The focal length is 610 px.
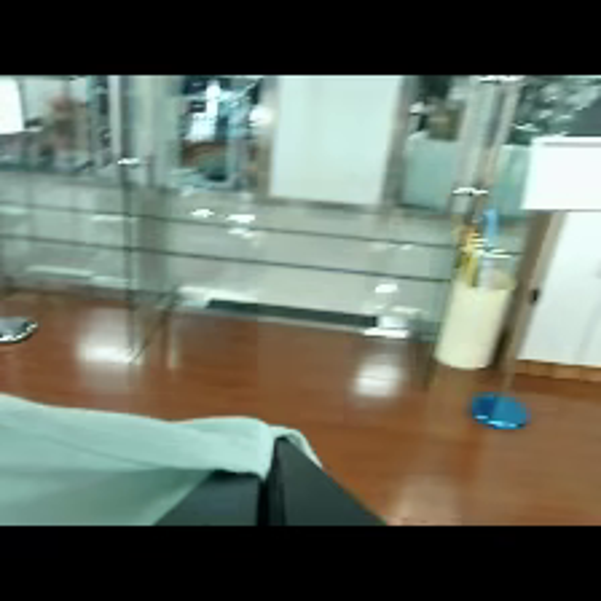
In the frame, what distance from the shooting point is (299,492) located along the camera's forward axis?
0.150 metres

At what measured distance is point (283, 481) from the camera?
0.159 m
